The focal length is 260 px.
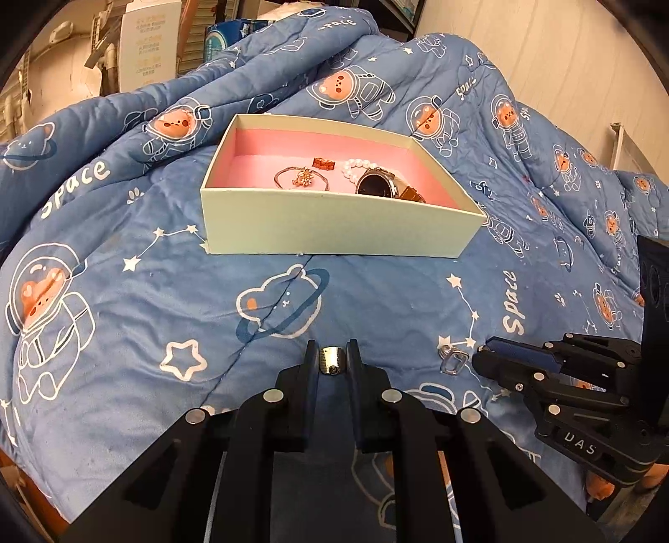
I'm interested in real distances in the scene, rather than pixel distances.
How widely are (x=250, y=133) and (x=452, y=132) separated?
0.986ft

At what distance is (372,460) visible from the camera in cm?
9.1

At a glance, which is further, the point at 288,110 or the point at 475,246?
the point at 288,110

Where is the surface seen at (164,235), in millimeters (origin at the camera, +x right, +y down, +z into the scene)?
(-114, -31, 143)

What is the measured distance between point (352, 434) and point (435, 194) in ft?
0.727

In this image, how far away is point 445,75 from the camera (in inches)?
10.61

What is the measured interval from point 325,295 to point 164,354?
0.094 meters

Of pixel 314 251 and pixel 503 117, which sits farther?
pixel 503 117

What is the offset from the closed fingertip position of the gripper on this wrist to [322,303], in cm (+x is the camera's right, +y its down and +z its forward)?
(-0.6, -2.2, 1.4)

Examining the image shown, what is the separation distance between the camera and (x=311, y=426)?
74 millimetres

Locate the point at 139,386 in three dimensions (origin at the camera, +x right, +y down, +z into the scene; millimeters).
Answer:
(-88, 48, 84)

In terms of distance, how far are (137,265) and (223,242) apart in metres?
0.058

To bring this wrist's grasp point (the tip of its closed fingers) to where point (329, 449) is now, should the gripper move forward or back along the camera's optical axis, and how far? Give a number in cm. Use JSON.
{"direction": "back", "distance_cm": 3.7}

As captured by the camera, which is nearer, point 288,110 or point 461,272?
point 461,272

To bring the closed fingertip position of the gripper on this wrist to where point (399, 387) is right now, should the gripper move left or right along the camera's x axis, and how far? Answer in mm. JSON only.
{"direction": "right", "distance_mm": 33}

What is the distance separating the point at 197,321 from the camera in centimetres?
11.6

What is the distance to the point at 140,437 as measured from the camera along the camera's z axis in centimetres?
7.0

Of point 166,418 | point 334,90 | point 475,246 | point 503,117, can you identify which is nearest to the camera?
point 166,418

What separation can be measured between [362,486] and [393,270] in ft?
0.446

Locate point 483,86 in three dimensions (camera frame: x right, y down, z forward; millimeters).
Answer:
(267, -347, 296)

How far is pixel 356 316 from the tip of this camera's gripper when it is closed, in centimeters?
2.4

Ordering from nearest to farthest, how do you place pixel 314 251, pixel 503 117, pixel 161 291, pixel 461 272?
pixel 161 291
pixel 314 251
pixel 461 272
pixel 503 117

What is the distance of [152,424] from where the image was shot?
0.077m

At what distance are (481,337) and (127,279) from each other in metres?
0.230

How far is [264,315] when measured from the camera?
131mm

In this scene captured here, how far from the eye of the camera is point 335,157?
26.5 centimetres

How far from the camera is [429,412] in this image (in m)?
0.070
